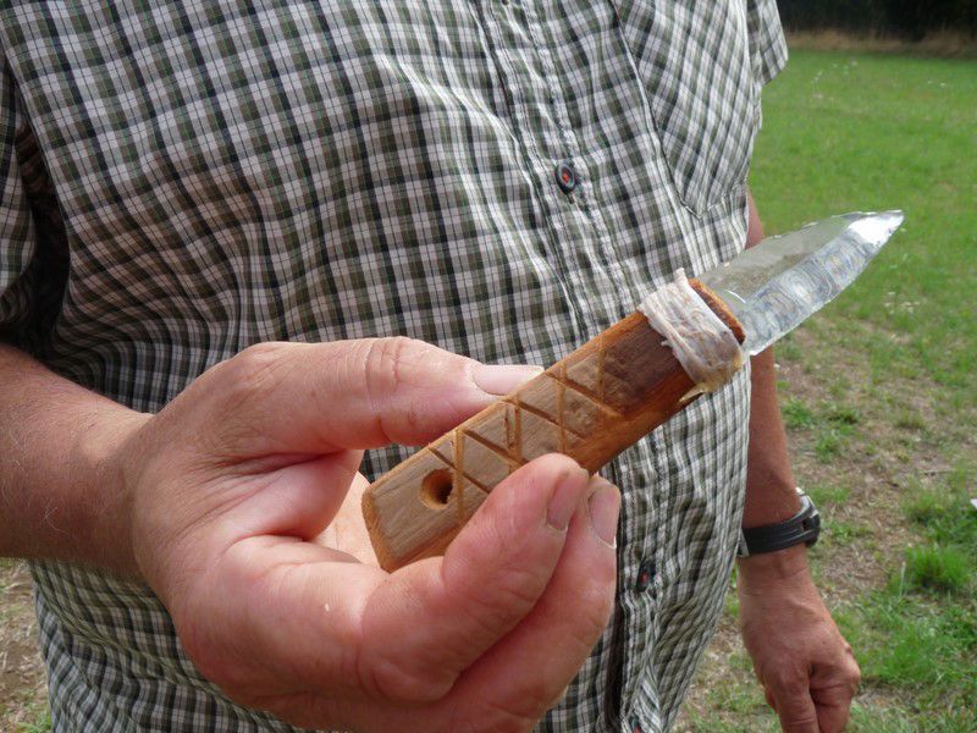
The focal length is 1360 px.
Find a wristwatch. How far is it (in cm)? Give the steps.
Pixel: (782, 532)
Opposite edges: (737, 551), (820, 516)
Size in the image = sqrt((820 - 737)^2 + (551 - 516)^2) = 90 px
True size: about 6.3 cm
Depth = focal length * true size / size in the image = 1360 * 6.3 / 90 = 95.2 cm
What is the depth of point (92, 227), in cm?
61.5
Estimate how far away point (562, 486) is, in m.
0.486
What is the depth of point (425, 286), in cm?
66.0
